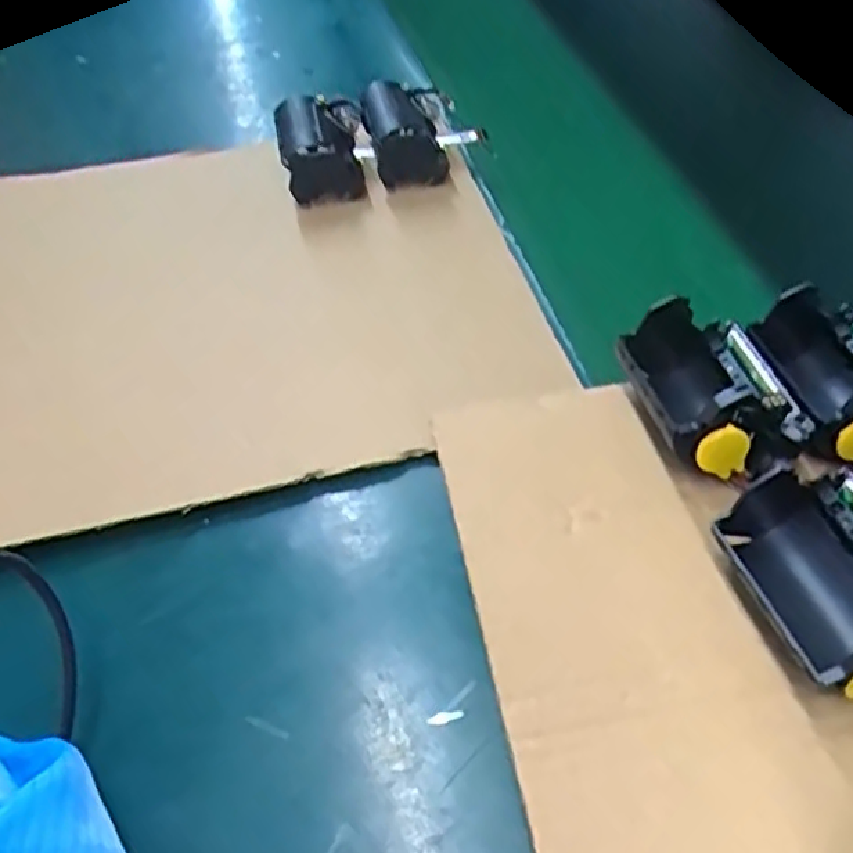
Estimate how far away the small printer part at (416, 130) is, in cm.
51.7
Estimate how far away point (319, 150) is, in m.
0.470
